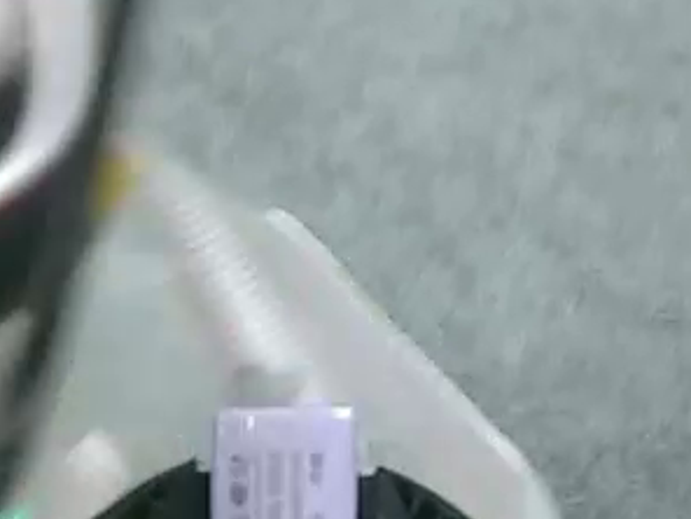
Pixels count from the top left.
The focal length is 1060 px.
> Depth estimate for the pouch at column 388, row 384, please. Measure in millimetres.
Around 318 millimetres.
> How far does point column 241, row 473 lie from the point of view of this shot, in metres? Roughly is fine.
About 0.13 metres from the camera.
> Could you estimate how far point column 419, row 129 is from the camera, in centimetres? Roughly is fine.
Somewhere near 34 centimetres.
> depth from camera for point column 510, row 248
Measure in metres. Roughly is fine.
That's 0.34 metres.
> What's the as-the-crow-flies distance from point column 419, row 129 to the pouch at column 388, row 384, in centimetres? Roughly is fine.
8 centimetres or so.
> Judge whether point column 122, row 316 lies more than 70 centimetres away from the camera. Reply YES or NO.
NO
